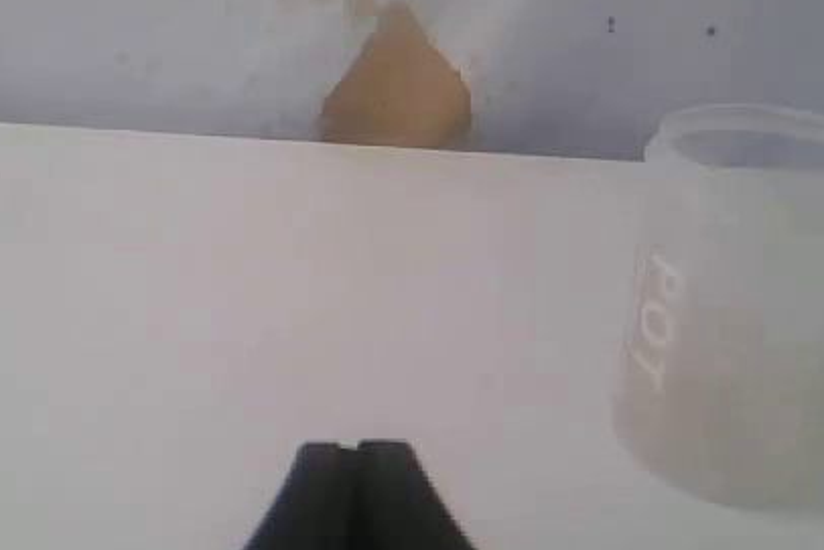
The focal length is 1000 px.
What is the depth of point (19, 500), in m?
0.391
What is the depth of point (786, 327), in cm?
36.0
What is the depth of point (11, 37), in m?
0.756
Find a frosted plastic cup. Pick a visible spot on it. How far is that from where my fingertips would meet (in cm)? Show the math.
Where the fingertips would meet: pixel (351, 497), depth ≈ 12.0 cm
Frosted plastic cup: pixel (780, 214), depth ≈ 33.4 cm
Ahead = object depth - fingertip depth = 33.4 - 12.0 = 21.4 cm
Right of the fingertips ≈ 14.5 cm
Down from the fingertips ≈ -3.8 cm
Straight-line distance = √(ahead² + right² + down²) = √(21.4² + 14.5² + (-3.8)²) = 26.1 cm
